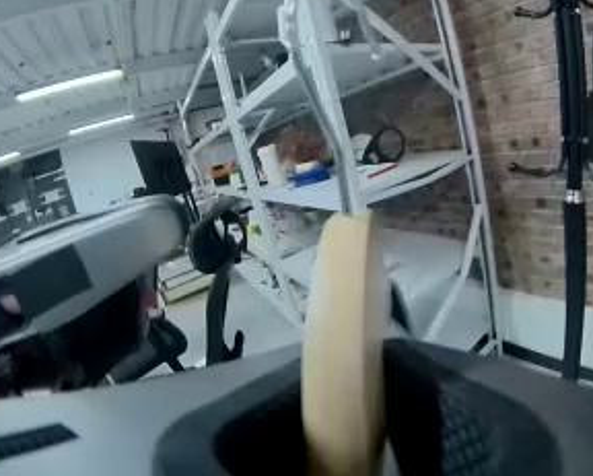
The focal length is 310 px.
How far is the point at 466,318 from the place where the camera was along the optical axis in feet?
4.515

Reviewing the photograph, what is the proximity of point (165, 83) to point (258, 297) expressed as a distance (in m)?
4.042

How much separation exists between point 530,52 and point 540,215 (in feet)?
1.982

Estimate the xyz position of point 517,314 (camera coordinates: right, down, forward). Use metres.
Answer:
(0.972, 0.385, 1.187)

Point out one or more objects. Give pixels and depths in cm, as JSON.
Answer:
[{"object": "rack", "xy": [571, 62], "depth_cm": 35.5}]

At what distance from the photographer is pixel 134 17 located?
2526mm

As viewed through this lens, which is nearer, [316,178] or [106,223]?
[106,223]

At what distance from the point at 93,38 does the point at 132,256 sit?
378.6 centimetres

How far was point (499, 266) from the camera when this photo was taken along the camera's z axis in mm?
1199

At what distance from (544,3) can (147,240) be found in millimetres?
1177

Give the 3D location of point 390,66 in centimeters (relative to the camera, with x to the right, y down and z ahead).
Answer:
(36.2, -69.5, 110.3)

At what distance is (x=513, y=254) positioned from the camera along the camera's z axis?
3.638 feet

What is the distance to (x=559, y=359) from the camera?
1.061 m

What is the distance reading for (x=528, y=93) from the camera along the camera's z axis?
0.788 metres

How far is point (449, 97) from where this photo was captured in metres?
1.076

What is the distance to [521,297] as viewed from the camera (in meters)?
1.136

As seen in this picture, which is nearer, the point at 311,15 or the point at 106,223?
the point at 106,223

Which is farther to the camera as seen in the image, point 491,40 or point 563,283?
point 563,283
